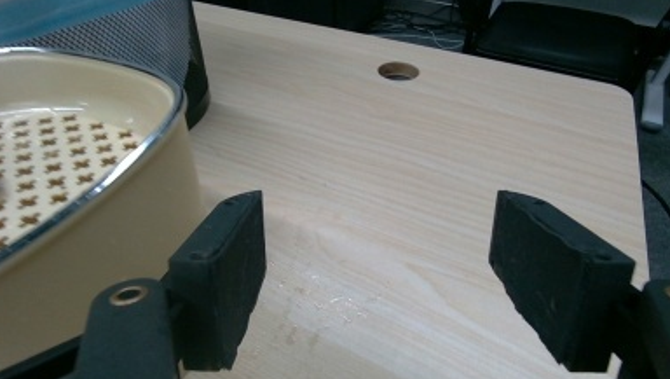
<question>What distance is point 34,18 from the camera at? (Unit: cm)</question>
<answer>22.6 centimetres</answer>
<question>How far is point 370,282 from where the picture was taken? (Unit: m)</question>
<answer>0.242 metres</answer>
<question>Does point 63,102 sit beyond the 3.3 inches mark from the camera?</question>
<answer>yes</answer>
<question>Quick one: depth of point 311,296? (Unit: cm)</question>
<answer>23.5 centimetres</answer>
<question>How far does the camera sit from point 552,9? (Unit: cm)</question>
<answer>122.7 centimetres</answer>
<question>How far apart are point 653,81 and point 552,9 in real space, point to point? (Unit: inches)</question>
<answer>40.3 inches</answer>
